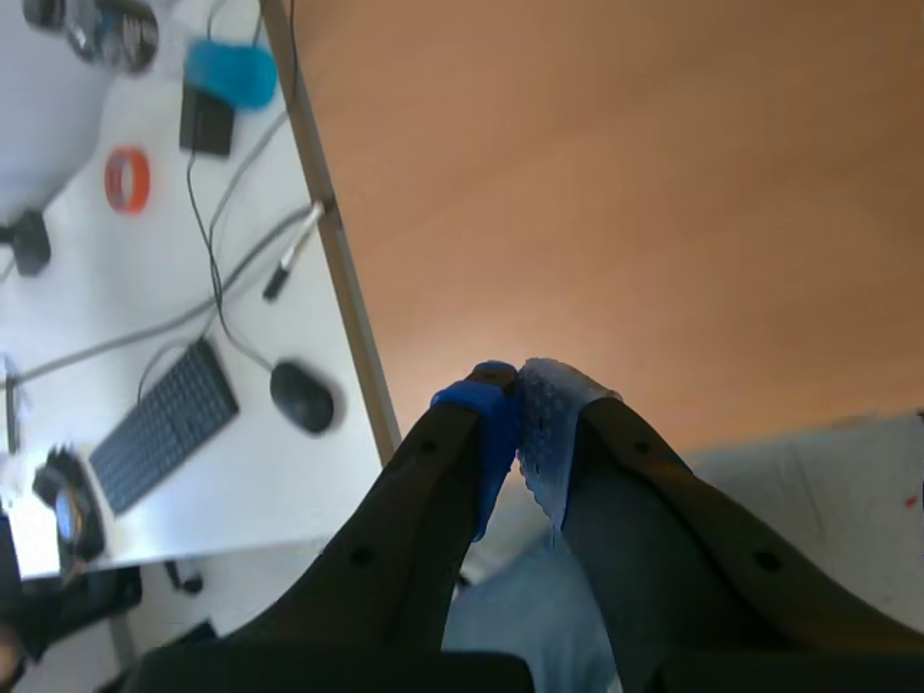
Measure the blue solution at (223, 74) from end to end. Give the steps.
Real size ~ 9.3 cm
Edge pixels: (184, 69), (276, 81)
Size in pixels = sqrt((276 - 184)**2 + (81 - 69)**2) = 93 px
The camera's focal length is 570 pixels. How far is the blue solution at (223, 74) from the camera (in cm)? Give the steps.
Distance from the camera = focal length * real size / size in pixels = 570 * 9.3 / 93 = 57.0 cm
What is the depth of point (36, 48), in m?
0.75
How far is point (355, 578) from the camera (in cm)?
6.6
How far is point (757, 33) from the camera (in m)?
0.38
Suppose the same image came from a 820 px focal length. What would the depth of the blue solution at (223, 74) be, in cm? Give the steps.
Distance from the camera = focal length * real size / size in pixels = 820 * 9.3 / 93 = 82.0 cm
